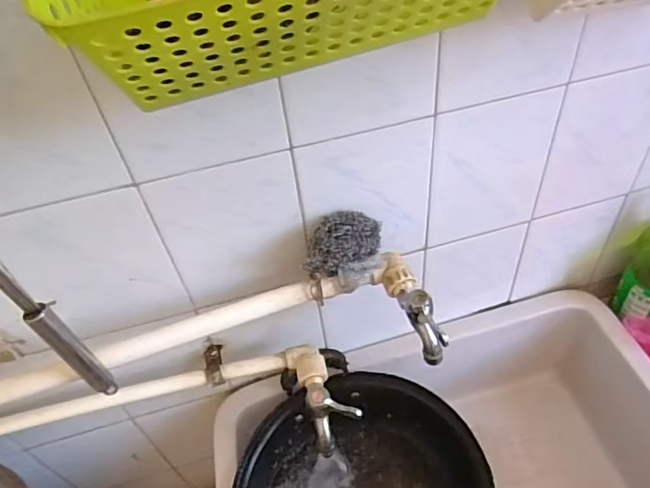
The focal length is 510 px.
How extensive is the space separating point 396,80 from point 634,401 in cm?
58.6

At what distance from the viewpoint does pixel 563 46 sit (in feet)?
1.61

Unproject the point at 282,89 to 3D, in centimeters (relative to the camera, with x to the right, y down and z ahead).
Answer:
(-3.8, -13.7, 45.2)

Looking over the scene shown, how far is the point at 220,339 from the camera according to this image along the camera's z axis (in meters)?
0.68

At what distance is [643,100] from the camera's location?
0.57 metres

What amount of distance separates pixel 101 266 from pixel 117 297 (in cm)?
4.4

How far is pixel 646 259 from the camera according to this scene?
2.374 ft

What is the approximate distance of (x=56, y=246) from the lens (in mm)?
526

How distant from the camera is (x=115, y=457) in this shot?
2.977ft

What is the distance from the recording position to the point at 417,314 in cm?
52.0

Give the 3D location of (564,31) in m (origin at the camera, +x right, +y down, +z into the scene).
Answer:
(0.231, -0.205, 0.482)

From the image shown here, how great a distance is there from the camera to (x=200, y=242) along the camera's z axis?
56.6cm

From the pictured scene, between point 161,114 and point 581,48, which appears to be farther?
point 581,48

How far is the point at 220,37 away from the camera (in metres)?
0.28

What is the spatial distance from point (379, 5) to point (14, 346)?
1.765 feet

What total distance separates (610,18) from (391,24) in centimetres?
29.0

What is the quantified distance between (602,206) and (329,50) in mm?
523

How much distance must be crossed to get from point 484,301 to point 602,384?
9.01 inches

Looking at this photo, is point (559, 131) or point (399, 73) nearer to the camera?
point (399, 73)

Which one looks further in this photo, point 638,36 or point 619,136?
point 619,136

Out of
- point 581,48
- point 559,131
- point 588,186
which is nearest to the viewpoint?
point 581,48

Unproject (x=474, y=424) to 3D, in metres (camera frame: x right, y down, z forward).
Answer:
(0.259, 0.312, 0.868)

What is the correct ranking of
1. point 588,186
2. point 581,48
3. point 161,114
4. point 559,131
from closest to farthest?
point 161,114
point 581,48
point 559,131
point 588,186
